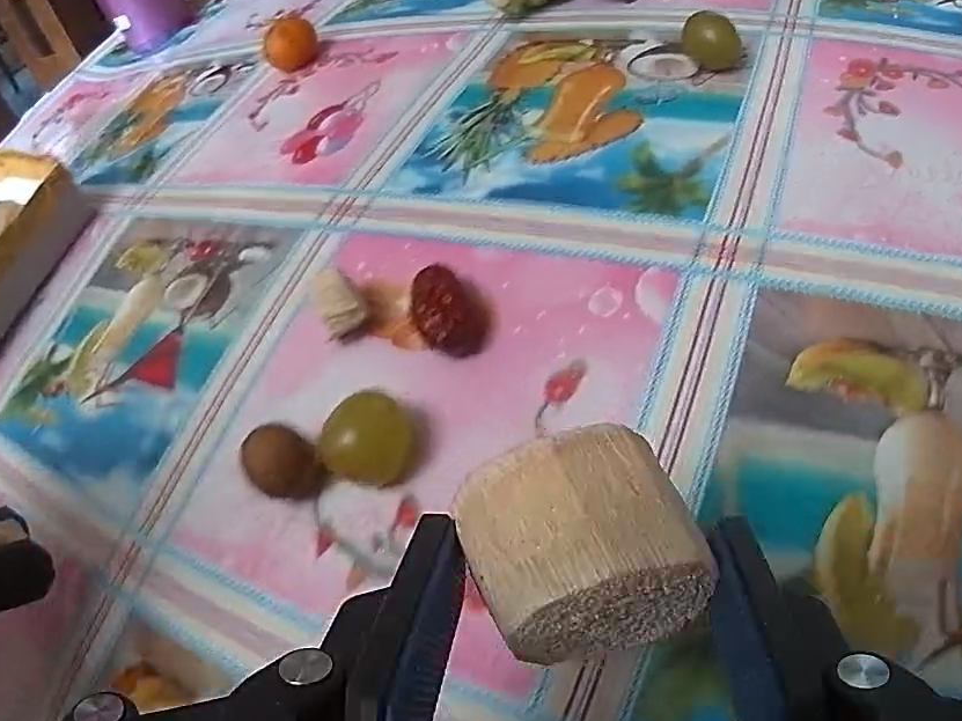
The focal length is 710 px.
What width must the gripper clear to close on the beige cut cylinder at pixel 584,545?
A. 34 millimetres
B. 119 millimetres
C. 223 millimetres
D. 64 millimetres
A.
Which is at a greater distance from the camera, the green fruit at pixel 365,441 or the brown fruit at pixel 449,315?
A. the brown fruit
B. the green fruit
A.
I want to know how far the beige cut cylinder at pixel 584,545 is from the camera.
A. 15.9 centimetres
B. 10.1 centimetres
B.
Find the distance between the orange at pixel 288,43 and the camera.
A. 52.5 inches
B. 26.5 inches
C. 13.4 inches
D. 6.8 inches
C.
